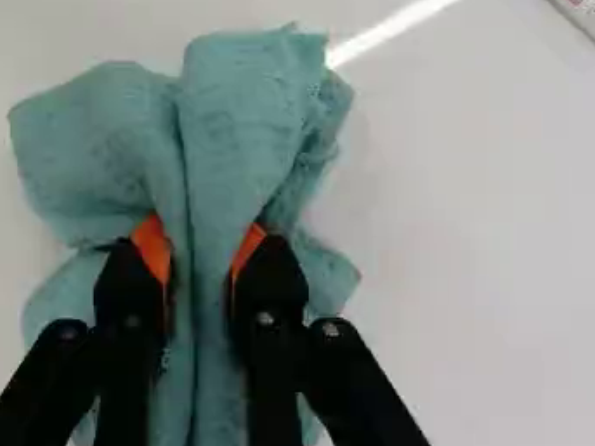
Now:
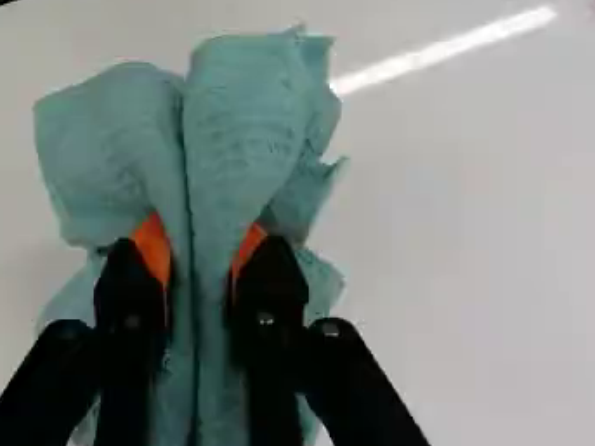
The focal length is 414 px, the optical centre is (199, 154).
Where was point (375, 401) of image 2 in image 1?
on the gripper
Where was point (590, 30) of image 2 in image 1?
out of view
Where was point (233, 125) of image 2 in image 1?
moved
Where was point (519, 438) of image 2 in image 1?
out of view
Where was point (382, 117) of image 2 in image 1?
hidden
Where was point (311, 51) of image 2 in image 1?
moved
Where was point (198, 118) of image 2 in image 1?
moved
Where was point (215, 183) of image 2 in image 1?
moved
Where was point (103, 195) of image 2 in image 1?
moved
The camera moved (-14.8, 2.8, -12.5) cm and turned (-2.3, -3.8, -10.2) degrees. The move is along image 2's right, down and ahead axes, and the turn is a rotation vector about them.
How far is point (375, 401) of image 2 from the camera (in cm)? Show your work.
In image 1: it moves with the camera, so can't triangulate
Estimated depth: about 10.2 cm
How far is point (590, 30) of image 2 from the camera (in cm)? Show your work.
In image 1: out of view, so can't triangulate
Estimated depth: about 37.3 cm
